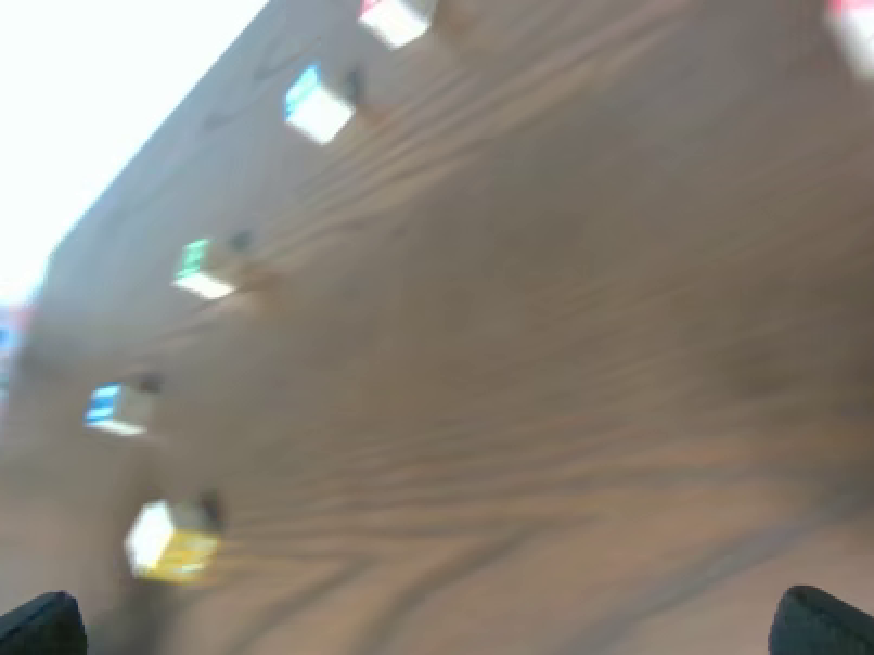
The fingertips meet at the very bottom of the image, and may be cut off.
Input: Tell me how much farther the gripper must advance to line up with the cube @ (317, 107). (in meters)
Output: 0.386 meters.
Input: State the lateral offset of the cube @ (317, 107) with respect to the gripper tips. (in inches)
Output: 2.5 inches left.
